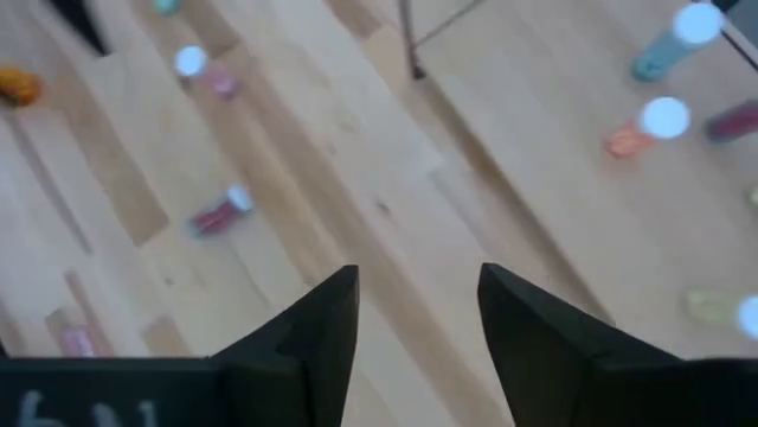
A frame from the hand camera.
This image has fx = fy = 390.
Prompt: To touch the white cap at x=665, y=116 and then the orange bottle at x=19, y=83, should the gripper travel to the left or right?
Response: left

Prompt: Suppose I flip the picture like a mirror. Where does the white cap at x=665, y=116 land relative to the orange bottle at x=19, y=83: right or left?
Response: left

